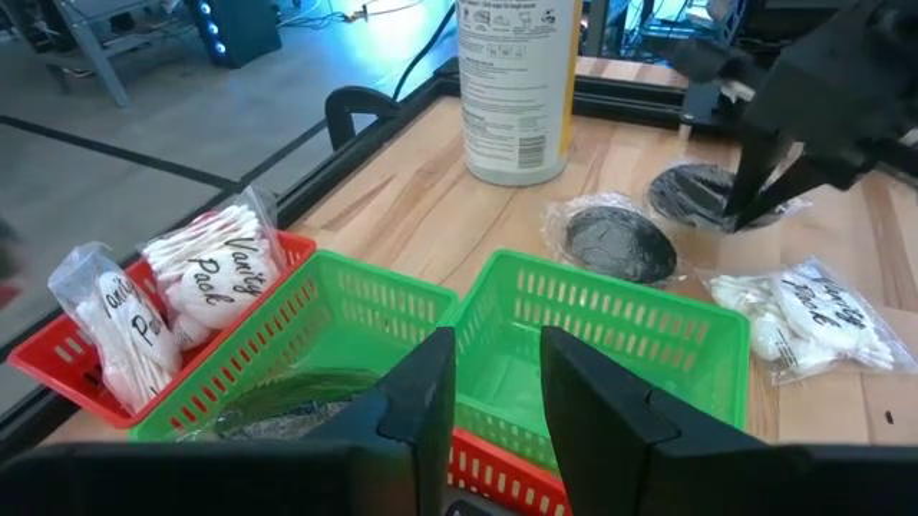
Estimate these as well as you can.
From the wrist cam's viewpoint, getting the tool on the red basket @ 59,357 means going down.
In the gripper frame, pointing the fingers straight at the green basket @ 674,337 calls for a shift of 4.6 in right and 3.2 in down.
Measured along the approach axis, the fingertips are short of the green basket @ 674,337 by 5.9 in.
